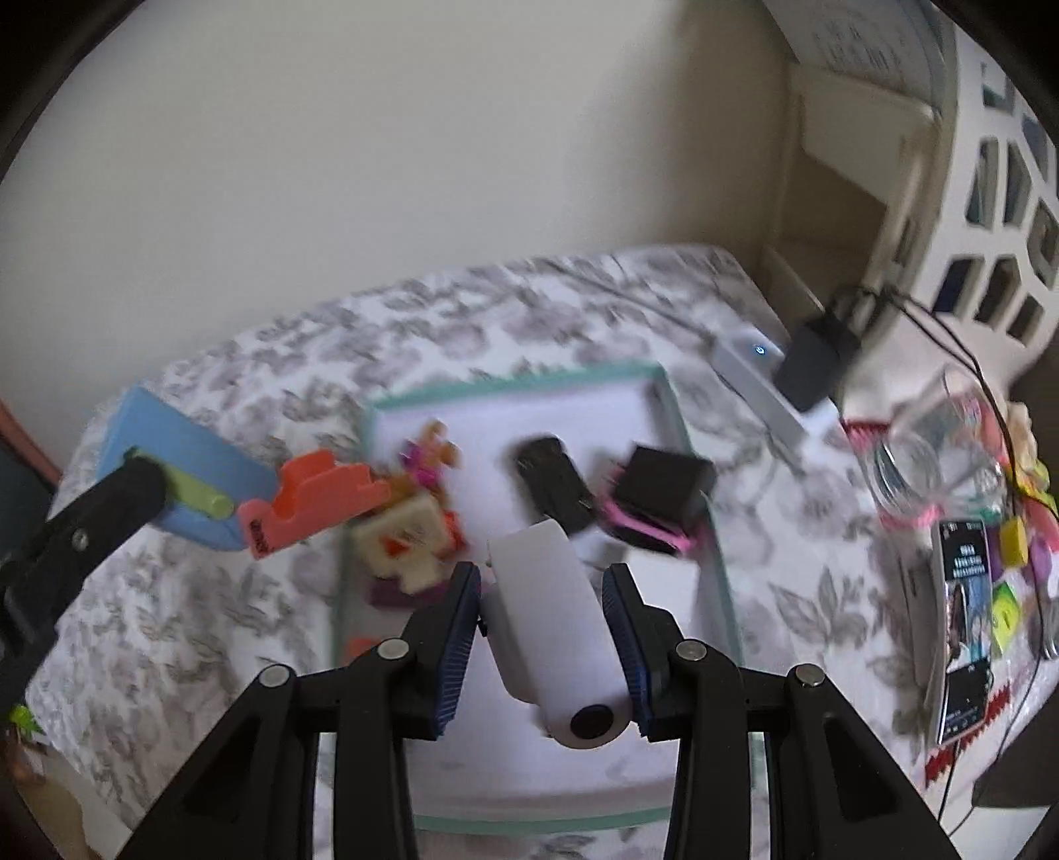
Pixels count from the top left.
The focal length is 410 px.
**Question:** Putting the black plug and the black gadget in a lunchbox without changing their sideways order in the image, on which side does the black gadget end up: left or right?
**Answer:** Left

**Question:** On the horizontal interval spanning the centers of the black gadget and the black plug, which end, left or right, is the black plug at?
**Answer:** Right

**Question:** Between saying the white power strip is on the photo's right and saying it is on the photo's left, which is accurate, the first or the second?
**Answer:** The first

